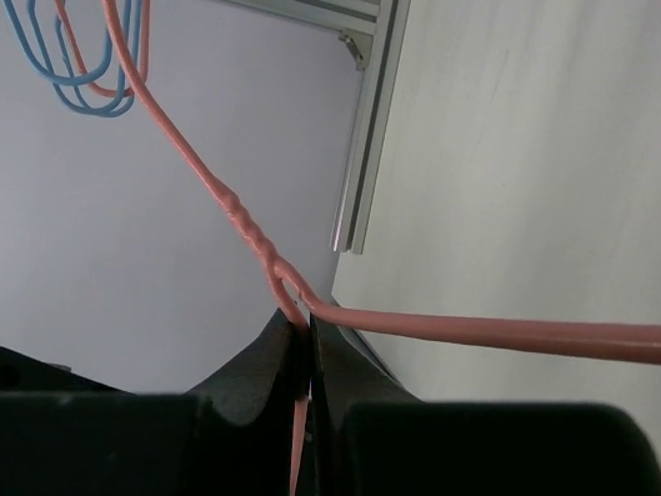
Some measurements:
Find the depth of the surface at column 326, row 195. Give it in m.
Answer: Approximately 0.74 meters.
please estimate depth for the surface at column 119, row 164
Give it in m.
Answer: Approximately 0.64 meters.
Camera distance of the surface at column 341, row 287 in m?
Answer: Approximately 0.73 meters.
